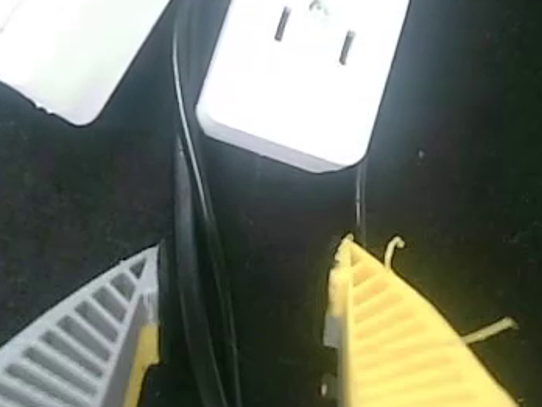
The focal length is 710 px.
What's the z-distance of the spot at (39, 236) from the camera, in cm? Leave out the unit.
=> 13.6
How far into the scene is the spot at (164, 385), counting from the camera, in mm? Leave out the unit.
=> 140
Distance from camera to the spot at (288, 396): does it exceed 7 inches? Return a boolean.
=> False
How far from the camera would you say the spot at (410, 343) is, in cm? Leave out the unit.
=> 10.5
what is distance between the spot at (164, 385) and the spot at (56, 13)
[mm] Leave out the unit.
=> 73
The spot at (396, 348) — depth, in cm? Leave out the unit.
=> 10.5
